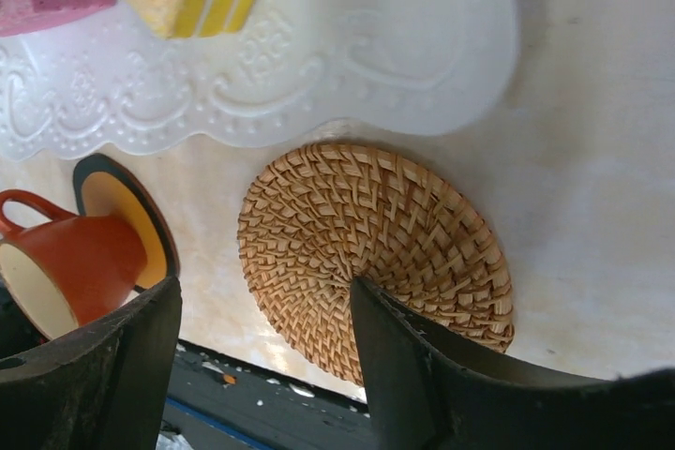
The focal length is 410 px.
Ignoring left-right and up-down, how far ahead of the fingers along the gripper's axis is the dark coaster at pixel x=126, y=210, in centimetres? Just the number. 7
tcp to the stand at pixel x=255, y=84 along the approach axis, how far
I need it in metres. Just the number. 0.03
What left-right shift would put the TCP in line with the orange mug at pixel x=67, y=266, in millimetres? 91 left
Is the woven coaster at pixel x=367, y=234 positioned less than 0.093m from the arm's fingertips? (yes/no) yes
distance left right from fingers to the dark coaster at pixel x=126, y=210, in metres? 0.08 left
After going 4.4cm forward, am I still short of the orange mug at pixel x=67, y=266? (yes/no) no
